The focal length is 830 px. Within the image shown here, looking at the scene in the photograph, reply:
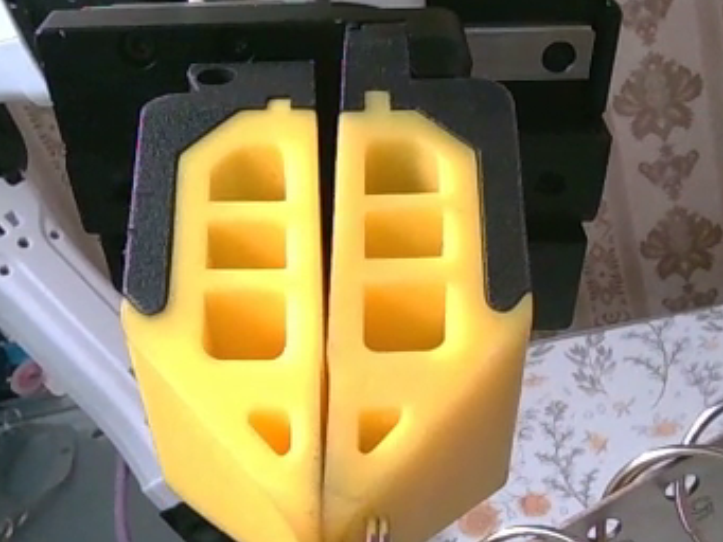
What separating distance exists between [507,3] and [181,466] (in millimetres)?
104

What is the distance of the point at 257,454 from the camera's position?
0.095 meters

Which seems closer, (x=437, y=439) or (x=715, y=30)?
(x=437, y=439)

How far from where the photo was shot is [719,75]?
643 mm

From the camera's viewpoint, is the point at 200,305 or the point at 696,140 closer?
the point at 200,305

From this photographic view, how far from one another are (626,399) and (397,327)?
1.772ft

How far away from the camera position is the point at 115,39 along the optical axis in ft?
0.477

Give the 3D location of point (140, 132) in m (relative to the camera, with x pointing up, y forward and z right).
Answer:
(0.021, 0.124, -0.033)

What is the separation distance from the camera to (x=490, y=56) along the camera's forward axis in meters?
0.158

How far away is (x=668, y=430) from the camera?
565 millimetres

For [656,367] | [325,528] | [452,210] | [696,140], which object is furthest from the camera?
[696,140]

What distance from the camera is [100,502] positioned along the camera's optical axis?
70.6cm

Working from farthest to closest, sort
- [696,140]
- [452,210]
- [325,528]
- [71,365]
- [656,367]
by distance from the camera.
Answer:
[696,140], [656,367], [71,365], [452,210], [325,528]

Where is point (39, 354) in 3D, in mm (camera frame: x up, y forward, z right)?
(-45, 439, -172)

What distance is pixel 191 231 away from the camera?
0.370ft

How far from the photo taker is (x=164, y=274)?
10.9cm

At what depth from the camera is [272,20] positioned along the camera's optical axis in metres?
0.144

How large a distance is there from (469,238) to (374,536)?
4.1cm

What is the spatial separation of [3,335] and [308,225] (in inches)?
37.77

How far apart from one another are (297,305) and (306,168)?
0.023 metres

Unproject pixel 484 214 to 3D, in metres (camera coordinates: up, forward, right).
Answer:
(0.008, 0.114, 0.017)

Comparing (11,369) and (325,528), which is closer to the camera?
(325,528)
